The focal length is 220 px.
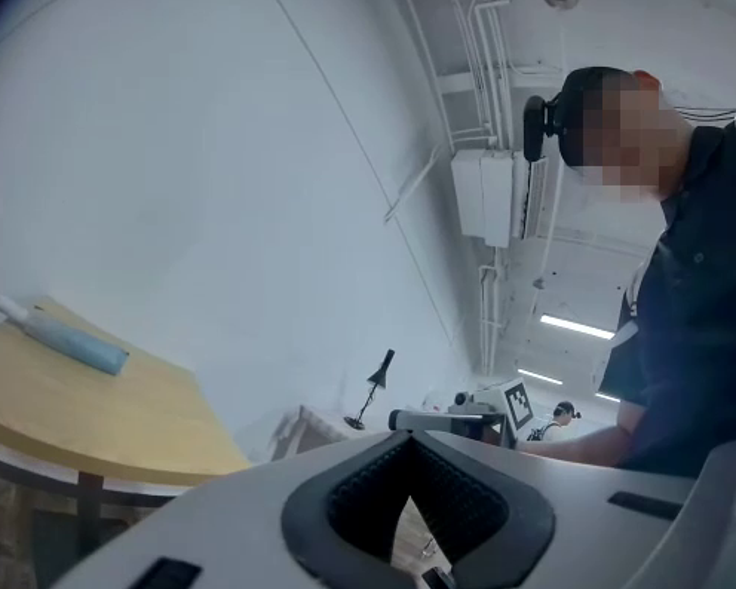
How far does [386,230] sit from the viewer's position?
1648mm

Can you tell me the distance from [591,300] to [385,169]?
4.05 metres

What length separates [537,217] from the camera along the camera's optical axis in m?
1.76

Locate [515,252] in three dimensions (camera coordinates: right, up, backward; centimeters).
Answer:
(240.5, 74.4, -319.5)

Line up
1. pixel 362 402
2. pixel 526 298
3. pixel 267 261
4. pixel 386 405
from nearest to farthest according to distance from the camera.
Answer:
pixel 267 261
pixel 362 402
pixel 386 405
pixel 526 298

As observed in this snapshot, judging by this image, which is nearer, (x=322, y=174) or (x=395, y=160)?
(x=322, y=174)

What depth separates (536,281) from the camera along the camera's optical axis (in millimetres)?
2296

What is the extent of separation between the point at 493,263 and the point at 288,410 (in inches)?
104.71

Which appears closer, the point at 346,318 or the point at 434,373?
the point at 346,318

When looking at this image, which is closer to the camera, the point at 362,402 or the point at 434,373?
the point at 362,402

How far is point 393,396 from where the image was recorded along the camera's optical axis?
2231 mm

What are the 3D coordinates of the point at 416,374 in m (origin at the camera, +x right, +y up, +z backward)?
(0.576, -0.986, -2.583)

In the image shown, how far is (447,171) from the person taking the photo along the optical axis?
87.49 inches

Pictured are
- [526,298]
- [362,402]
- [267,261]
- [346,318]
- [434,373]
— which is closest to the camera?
[267,261]

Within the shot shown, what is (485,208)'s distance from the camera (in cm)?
194.5

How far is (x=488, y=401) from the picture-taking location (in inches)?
9.34

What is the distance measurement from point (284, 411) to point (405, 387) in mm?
1602

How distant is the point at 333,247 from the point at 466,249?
8.314ft

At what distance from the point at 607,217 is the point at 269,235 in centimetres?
328.6

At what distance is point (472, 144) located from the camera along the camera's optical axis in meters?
1.77

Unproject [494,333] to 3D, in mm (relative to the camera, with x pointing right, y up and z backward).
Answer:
(2358, -702, -3703)

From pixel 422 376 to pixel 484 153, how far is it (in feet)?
8.54

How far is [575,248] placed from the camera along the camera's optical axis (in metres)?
2.35
